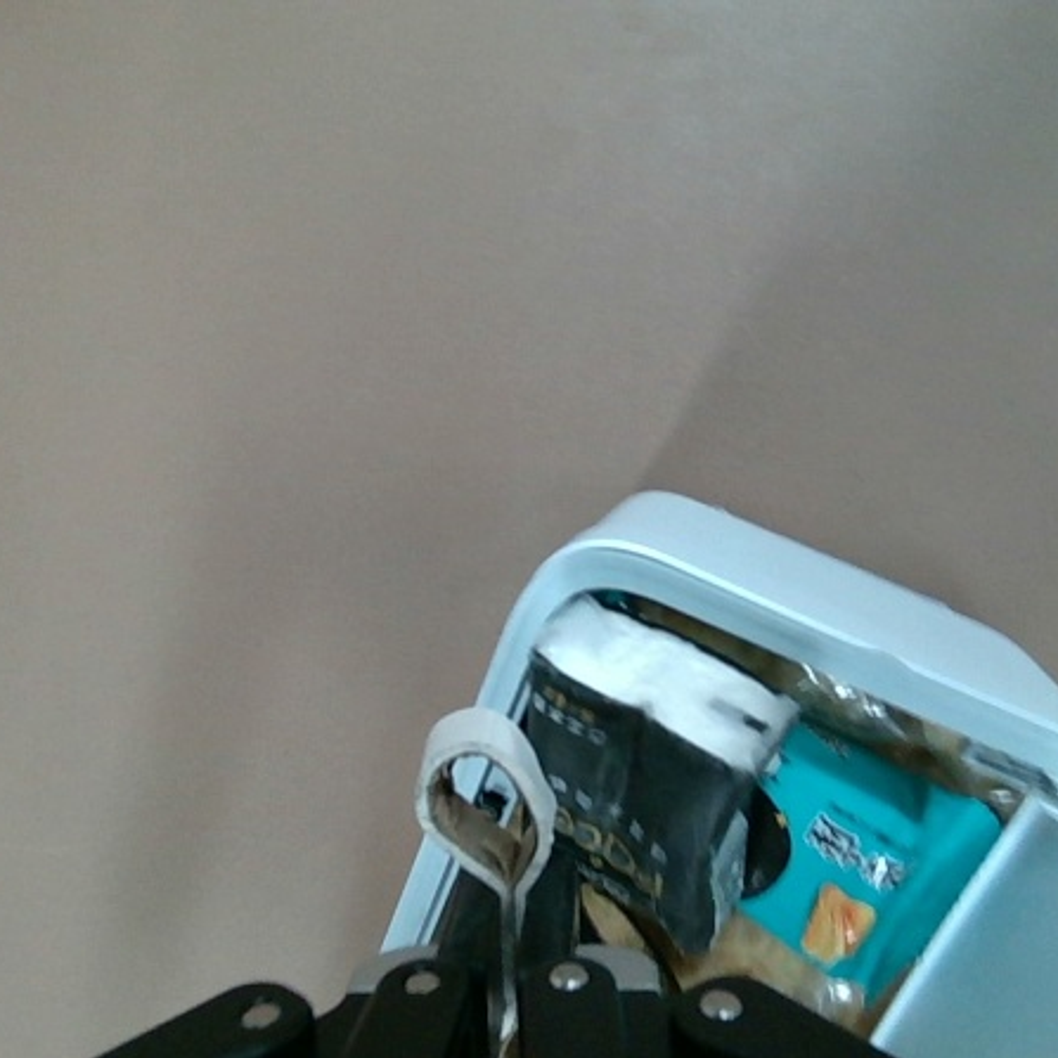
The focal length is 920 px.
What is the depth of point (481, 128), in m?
0.291
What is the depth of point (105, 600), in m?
0.354
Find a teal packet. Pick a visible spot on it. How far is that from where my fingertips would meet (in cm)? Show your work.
Where the fingertips would meet: at (518, 905), depth ~ 16.4 cm
Teal packet: at (886, 846), depth ~ 21.4 cm
Forward = object depth - fingertip depth = 21.4 - 16.4 = 5.0 cm
Right of the fingertips ~ 8.3 cm
Down from the fingertips ~ 0.4 cm
Total distance = sqrt(forward**2 + right**2 + down**2) = sqrt(5.0**2 + 8.3**2 + 0.4**2) = 9.7 cm
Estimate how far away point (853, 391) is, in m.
0.288
